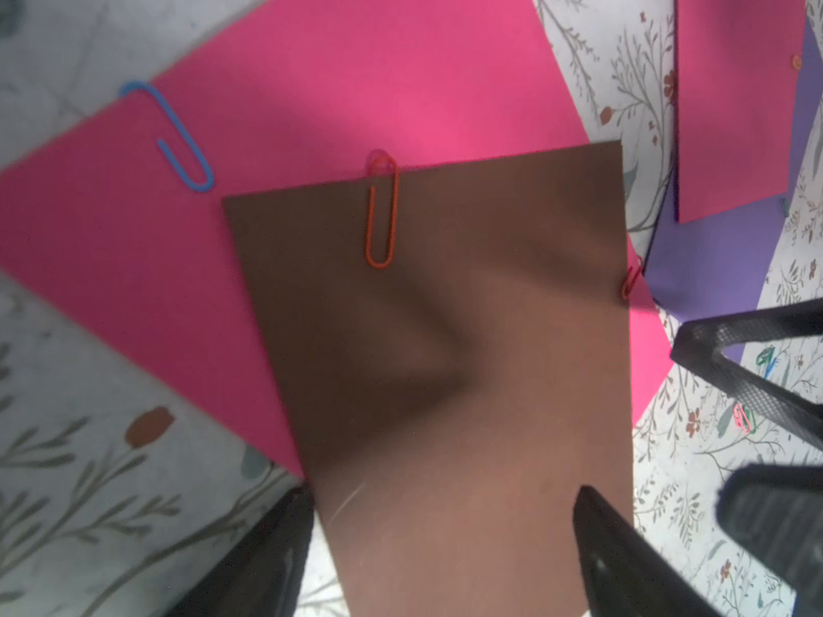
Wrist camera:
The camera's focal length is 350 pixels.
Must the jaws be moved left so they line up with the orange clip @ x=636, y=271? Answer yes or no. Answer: No
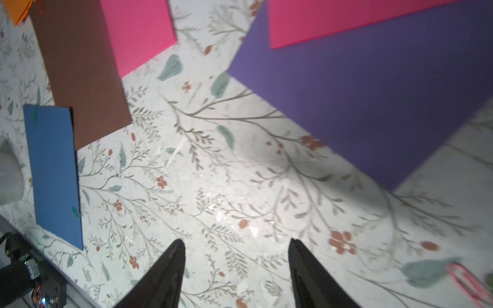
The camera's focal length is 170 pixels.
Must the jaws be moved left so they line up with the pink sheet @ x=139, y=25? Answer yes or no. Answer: Yes
